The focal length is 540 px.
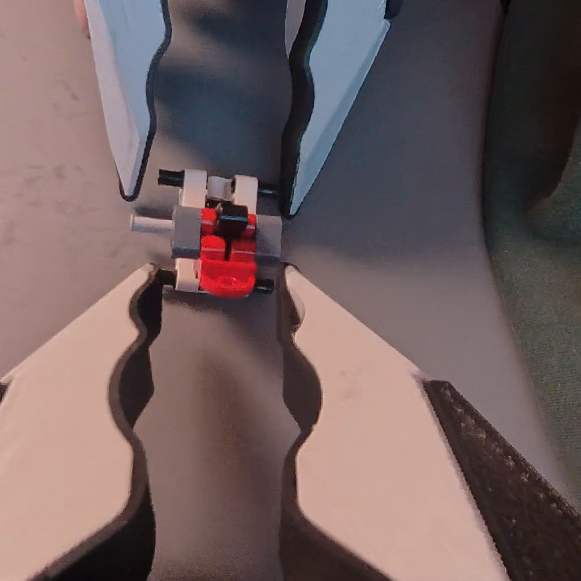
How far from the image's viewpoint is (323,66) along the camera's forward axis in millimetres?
165

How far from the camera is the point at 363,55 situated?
0.546ft

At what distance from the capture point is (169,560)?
0.458 ft

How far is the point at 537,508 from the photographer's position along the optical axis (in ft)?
0.248

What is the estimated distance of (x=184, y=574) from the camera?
0.139m

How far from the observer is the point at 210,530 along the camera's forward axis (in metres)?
0.146

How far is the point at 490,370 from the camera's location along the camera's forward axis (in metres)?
0.201

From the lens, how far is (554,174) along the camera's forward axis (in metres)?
0.210
